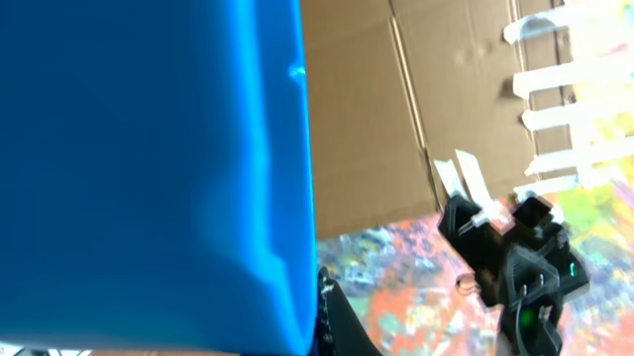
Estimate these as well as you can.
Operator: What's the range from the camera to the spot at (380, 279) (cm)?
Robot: Roughly 114.5 centimeters from the viewpoint.
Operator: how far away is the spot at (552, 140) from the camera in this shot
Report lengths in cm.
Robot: 93.5 centimeters or so.
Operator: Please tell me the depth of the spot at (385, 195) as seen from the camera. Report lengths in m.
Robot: I'd say 1.018 meters.
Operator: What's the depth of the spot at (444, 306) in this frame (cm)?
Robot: Its depth is about 116.5 centimeters.
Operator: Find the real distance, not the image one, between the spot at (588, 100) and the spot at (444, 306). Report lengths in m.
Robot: That's roughly 0.796 meters.
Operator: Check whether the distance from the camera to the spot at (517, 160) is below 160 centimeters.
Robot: yes
